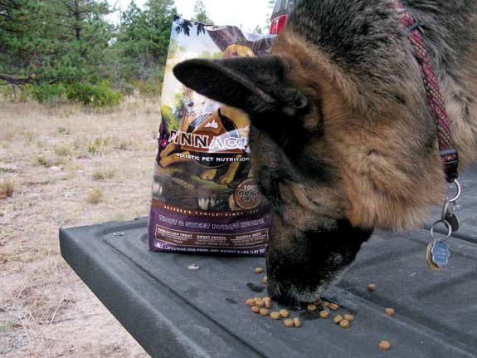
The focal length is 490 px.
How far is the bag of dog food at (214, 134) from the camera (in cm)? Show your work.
Edge pixels: (212, 23), (203, 251)
Real size ≈ 33.3 cm
Size in the image = √((212 − 203)² + (251 − 23)²) = 228 px
Depth = focal length × real size / size in the image = 490 × 33.3 / 228 = 71.6 cm
